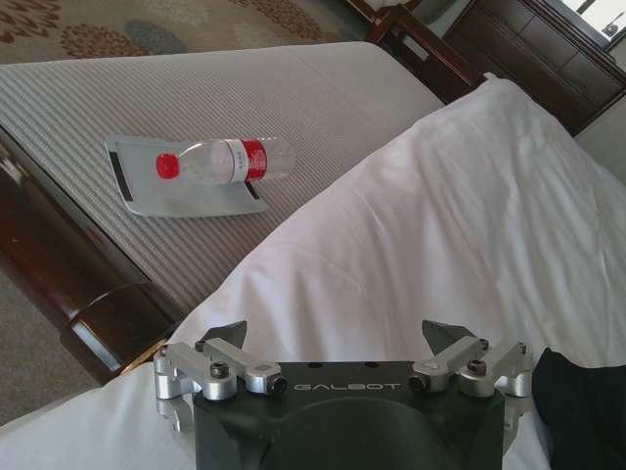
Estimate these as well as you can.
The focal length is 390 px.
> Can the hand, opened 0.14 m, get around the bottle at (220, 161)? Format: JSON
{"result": true}
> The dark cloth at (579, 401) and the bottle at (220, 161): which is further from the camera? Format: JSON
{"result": "bottle"}
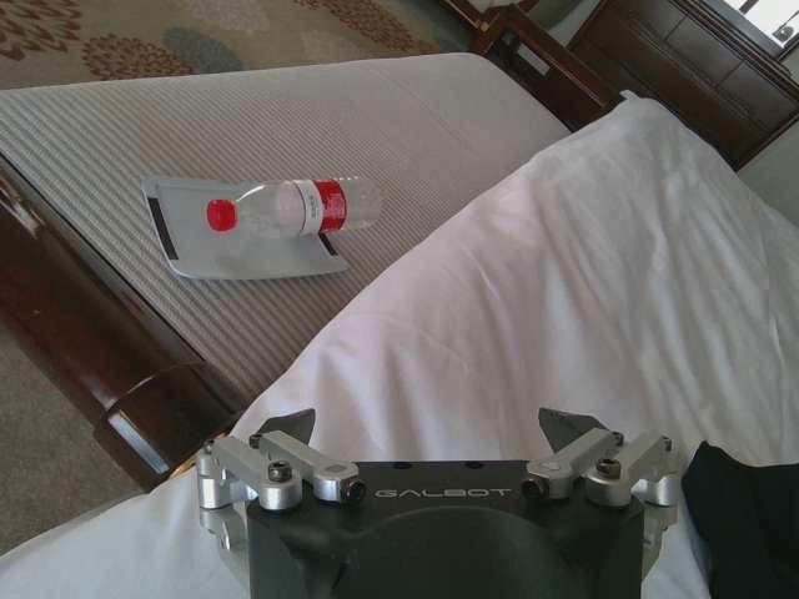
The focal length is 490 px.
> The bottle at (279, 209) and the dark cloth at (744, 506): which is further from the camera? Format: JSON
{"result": "bottle"}
